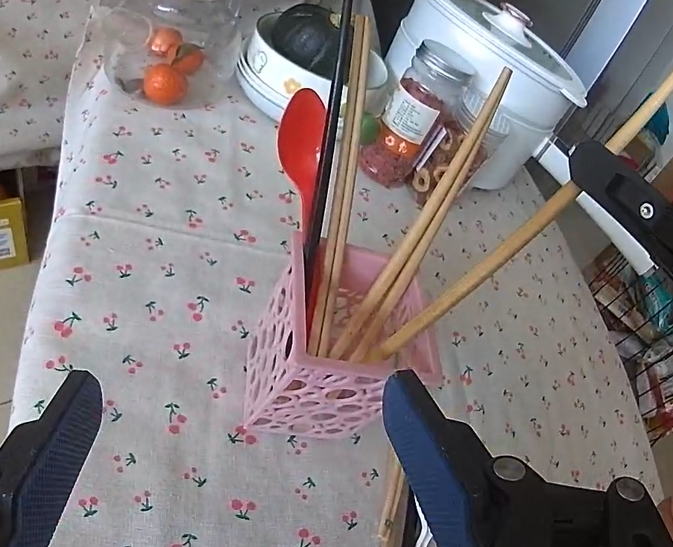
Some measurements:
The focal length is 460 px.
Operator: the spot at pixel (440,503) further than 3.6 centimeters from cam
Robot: yes
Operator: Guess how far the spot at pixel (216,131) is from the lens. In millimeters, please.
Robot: Estimated at 401 millimeters.
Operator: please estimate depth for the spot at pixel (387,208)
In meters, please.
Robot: Roughly 0.446 meters.
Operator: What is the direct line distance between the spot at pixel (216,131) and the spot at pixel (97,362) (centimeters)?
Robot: Estimated: 25.0 centimeters.
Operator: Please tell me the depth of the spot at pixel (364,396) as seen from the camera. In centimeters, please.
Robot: Estimated at 22.7 centimeters.
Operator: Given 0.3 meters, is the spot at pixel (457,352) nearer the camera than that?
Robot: no
